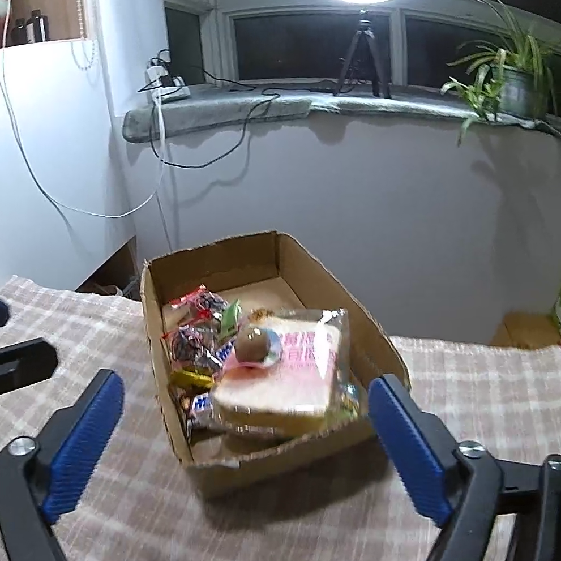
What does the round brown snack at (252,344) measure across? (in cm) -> about 2.5 centimeters
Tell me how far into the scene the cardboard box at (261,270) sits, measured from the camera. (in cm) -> about 42.6 centimeters
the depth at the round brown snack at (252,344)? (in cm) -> about 24.7 centimeters
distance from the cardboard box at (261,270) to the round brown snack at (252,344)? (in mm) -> about 189 millimeters
